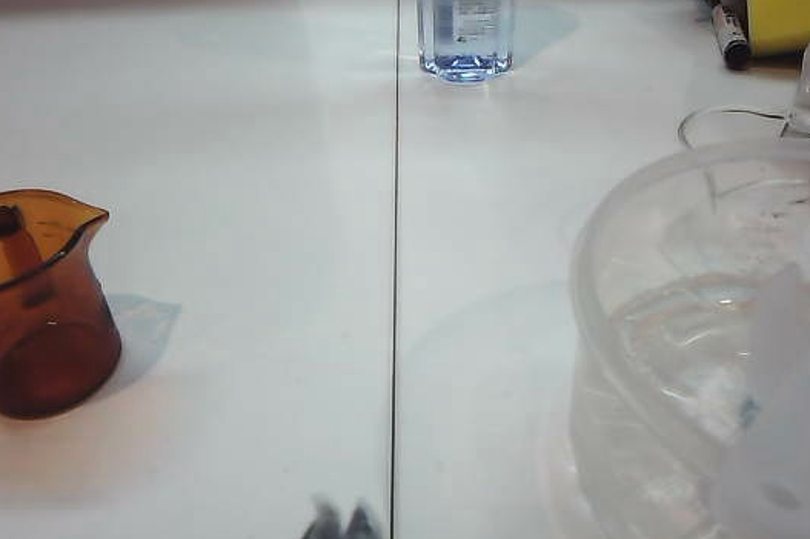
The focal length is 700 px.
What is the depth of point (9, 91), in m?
0.46
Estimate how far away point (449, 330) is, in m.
0.28
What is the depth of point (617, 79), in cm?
44.3
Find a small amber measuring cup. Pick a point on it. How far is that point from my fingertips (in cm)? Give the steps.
Where the fingertips would meet: at (346, 521), depth: about 9.6 cm
Small amber measuring cup: at (31, 335), depth: about 22.5 cm
Ahead = object depth - fingertip depth = 22.5 - 9.6 = 12.9 cm
Right of the fingertips: about -11.3 cm
Down from the fingertips: about -1.0 cm
Straight-line distance = sqrt(ahead^2 + right^2 + down^2) = sqrt(12.9^2 + (-11.3)^2 + (-1.0)^2) = 17.2 cm
